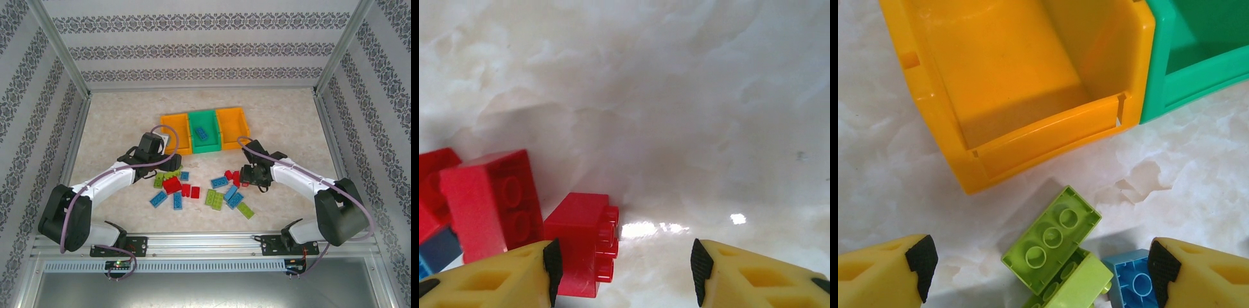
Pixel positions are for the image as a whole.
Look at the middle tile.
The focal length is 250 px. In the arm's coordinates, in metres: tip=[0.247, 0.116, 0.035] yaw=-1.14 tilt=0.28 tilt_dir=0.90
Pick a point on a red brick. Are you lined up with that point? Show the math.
Red brick: pixel (579, 250)
Going straight down, the gripper lands at: (633, 218)
Gap right in the image ≈ -0.018 m
Gap up in the image ≈ -0.001 m
Image right, in the arm's axes = (cos(yaw), sin(yaw)) = (cos(-1.14), sin(-1.14)) = (0.418, -0.909)
Image up, in the arm's axes = (-sin(yaw), cos(yaw)) = (0.909, 0.418)
Move = gap right × image right + gap up × image up = -0.018 × (0.418, -0.909) + (-0.001) × (0.909, 0.418) = (-0.008, 0.016) m
New position = tip + move = (0.247, 0.116) + (-0.008, 0.016) = (0.239, 0.132) m
Distance to move = √((-0.008)² + 0.016²) = 0.018 m
Lined up (within 0.02 m)? 0.018 < 0.02, so yes
